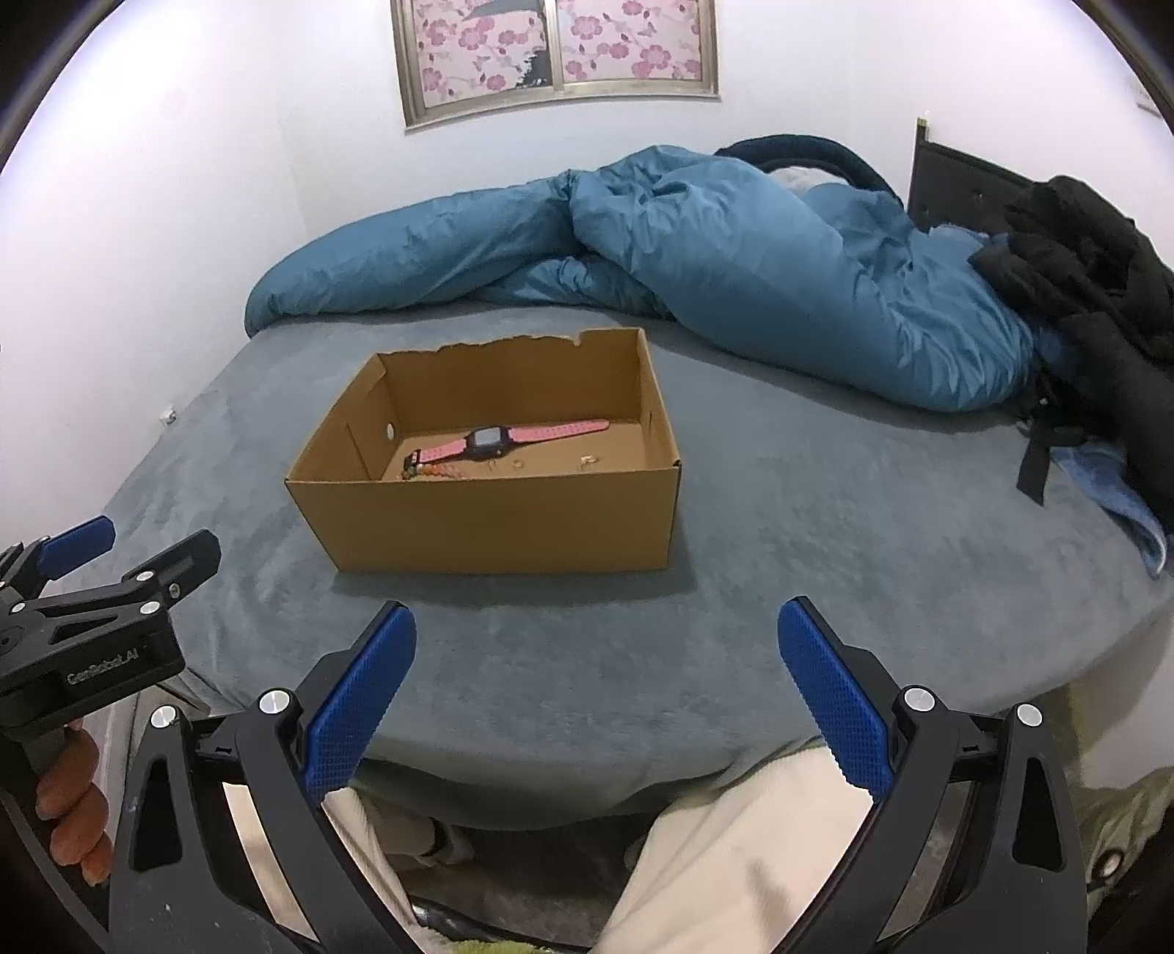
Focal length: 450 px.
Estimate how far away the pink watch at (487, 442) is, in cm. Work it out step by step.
Actual size ≈ 23.4 cm
Opposite edges: (405, 458), (608, 421)
Apparent size = √((608 - 405)² + (458 - 421)²) = 206 px
Depth = focal length · actual size / apparent size = 450 · 23.4 / 206 = 51.1 cm
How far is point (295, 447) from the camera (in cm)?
50.3
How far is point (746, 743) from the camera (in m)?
0.253
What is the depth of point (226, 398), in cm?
62.3
